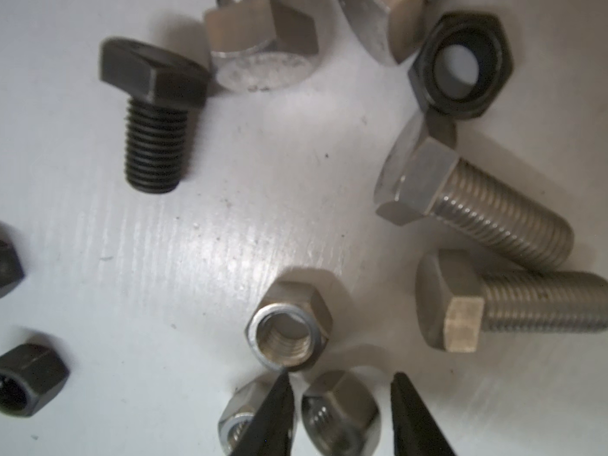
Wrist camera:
Is the black screw at (155, 112) located at the right of the gripper, in this picture?
no
How big is the gap between the gripper tips and the silver nut at (341, 420)? (in millimeters) No need to be exact. Write numbers in words.
seven millimetres
For the black screw at (155, 112), give the up-or-down offset from the gripper's boresight in the wrist image. (in millimeters) No need to be exact. Write numbers in words.
up eighty millimetres
